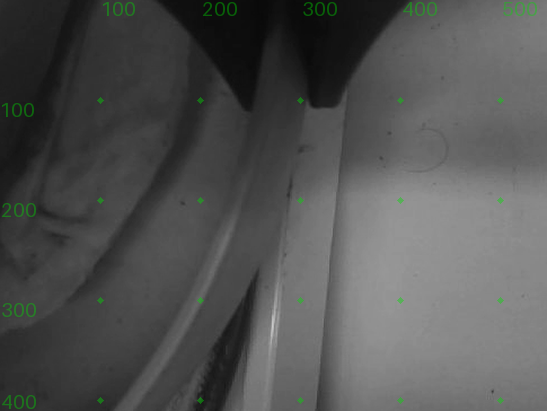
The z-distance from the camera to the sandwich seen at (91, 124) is 133 millimeters.
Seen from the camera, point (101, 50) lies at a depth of 131 millimeters.
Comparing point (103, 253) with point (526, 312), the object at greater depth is point (526, 312).
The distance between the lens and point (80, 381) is 130 millimeters.
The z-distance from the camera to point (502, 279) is 161 millimeters.
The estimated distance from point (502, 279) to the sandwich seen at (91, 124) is 119 millimeters.
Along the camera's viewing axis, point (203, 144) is 128 millimeters out.
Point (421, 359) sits 169 millimeters from the camera.
